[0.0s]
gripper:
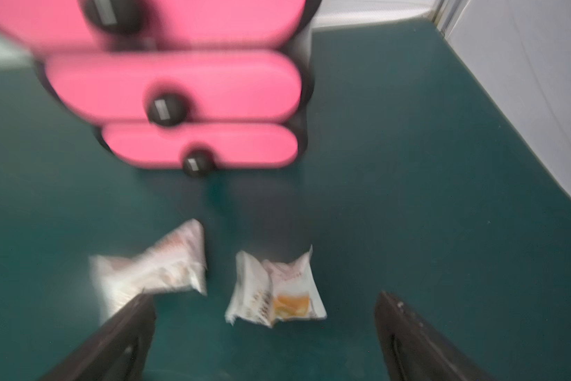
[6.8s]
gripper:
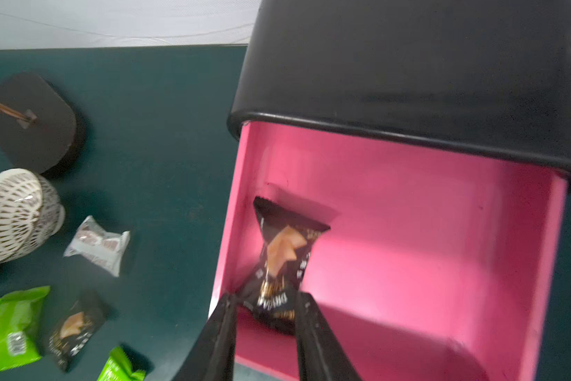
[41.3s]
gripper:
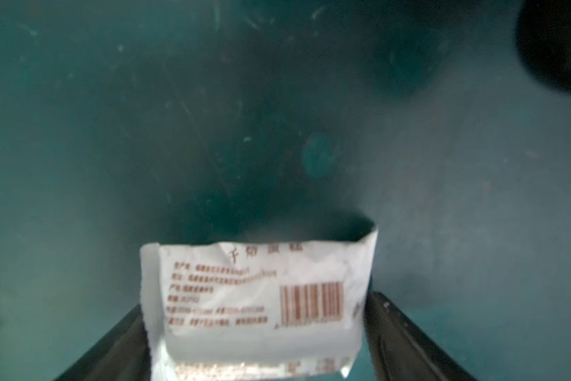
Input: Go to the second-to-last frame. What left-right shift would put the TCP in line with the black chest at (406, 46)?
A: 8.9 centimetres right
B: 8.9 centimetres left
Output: A
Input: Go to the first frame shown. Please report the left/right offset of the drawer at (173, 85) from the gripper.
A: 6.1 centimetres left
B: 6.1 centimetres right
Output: A
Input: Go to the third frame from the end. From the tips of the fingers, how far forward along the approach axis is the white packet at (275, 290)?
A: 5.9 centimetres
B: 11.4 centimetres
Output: A
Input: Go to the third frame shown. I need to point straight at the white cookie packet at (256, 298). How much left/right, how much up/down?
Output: 0.1 centimetres left, 1.6 centimetres up
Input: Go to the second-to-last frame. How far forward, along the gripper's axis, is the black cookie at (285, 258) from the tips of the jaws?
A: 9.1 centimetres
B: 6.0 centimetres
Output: B
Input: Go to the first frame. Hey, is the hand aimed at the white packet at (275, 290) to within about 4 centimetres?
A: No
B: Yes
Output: A
